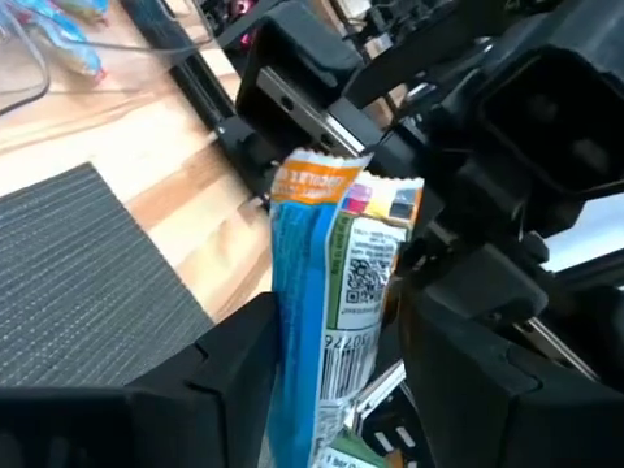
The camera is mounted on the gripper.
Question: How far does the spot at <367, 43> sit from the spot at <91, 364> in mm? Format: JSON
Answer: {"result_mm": 1806}

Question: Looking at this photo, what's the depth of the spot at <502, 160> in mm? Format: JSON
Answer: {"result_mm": 143}

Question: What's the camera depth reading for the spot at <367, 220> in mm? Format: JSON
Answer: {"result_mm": 91}

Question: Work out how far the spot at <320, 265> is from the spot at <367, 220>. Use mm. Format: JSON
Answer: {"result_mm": 14}

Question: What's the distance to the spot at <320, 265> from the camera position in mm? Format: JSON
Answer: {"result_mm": 91}

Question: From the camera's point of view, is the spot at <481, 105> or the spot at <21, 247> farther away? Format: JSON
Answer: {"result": "spot at <21, 247>"}

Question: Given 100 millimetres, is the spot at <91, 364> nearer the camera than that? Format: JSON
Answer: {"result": false}

